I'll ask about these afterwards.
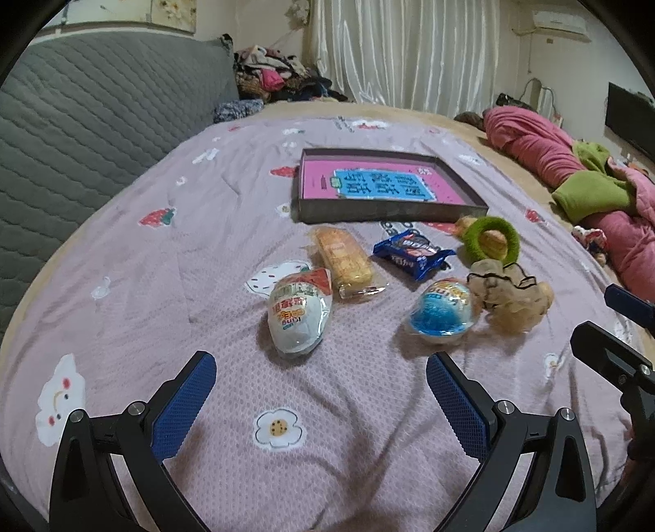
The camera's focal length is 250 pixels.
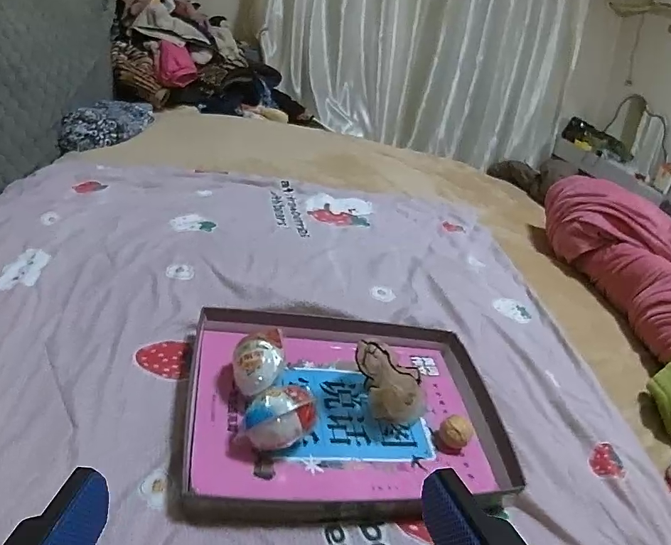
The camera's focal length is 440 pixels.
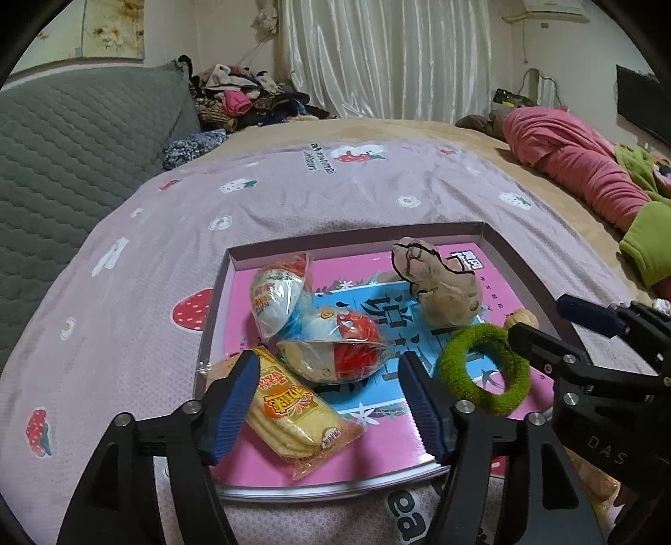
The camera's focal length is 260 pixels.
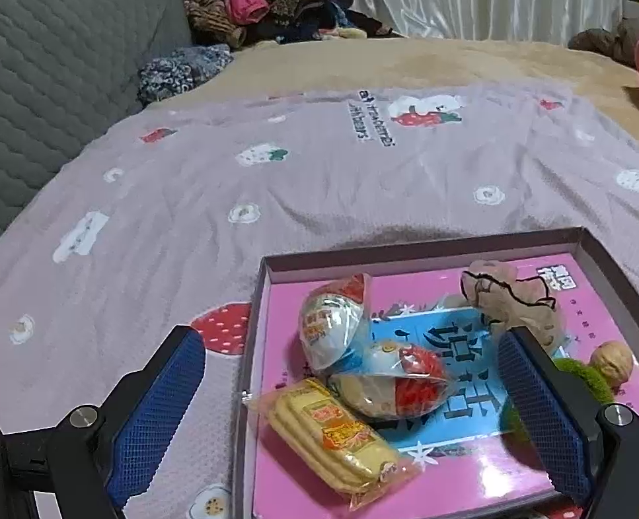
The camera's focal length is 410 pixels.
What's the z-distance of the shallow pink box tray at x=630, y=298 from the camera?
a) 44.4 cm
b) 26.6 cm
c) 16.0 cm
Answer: b)
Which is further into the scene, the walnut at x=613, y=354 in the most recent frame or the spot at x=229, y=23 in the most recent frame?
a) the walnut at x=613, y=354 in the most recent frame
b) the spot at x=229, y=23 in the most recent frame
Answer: b)
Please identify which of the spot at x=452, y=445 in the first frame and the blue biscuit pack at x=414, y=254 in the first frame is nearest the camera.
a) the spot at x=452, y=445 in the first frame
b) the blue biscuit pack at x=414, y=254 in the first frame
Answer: a)
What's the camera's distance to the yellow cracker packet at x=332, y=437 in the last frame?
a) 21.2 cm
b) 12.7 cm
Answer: a)
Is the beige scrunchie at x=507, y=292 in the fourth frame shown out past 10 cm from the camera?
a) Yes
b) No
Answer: a)
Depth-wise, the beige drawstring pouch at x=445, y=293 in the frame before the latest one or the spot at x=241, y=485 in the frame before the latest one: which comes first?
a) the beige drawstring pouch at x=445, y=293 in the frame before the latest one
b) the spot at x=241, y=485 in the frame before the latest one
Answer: b)
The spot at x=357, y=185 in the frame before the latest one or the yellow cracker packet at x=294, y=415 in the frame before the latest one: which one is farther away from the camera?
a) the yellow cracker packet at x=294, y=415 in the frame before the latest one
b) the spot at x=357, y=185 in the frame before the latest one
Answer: b)
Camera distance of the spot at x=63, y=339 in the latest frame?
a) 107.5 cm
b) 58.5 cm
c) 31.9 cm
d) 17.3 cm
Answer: c)
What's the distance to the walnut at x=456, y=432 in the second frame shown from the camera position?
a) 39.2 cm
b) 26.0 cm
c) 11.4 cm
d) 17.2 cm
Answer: a)
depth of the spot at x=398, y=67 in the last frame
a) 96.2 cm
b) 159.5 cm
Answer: a)
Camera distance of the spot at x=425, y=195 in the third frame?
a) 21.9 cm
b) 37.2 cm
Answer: b)
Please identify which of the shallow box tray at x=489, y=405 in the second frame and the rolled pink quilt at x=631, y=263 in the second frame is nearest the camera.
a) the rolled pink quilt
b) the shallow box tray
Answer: b)
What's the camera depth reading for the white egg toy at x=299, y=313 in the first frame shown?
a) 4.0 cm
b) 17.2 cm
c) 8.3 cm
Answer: b)
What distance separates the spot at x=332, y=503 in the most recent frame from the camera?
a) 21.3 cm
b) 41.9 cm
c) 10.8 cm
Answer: a)
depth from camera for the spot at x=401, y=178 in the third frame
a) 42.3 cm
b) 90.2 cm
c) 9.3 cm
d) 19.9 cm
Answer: a)
